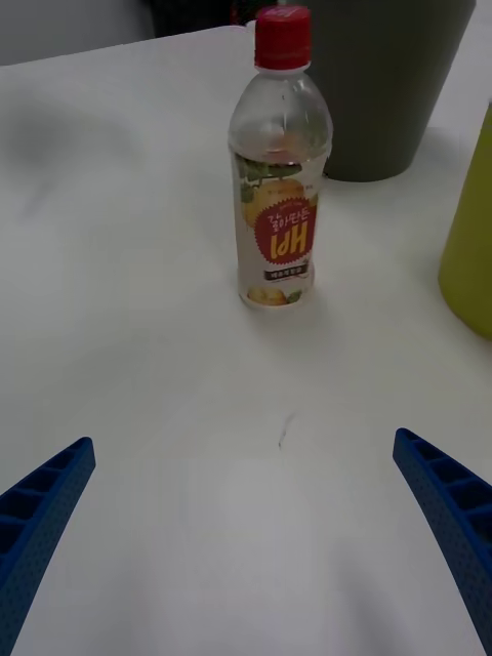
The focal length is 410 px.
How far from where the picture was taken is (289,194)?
262mm

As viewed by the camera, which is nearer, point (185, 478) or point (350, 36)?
point (185, 478)

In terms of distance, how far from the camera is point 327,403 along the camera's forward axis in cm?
29.6

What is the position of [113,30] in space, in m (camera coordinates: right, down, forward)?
(-0.457, -1.071, 1.415)

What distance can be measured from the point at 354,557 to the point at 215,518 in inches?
3.30

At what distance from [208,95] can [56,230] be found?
390 mm

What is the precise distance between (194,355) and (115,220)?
0.699 feet

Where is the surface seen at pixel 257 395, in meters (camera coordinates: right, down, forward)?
(0.012, 0.048, 0.301)

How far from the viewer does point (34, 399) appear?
301 mm

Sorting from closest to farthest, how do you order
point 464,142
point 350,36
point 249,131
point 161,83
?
1. point 249,131
2. point 350,36
3. point 464,142
4. point 161,83

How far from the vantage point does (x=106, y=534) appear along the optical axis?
0.786 ft

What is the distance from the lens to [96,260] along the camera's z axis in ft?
1.322

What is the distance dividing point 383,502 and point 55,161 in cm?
55.5

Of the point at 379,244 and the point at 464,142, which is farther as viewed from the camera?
the point at 464,142

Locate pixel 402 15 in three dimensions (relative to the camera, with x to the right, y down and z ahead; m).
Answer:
(0.139, -0.273, 0.344)

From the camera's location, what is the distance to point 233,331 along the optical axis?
0.341 metres

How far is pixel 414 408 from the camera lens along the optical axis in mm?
293

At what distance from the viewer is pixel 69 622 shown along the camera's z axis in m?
0.212

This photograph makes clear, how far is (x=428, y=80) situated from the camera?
40.0cm

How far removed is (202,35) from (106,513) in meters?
0.979

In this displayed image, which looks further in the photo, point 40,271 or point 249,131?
point 40,271

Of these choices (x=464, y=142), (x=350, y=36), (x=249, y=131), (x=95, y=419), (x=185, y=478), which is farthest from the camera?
(x=464, y=142)

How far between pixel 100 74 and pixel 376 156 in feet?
1.872
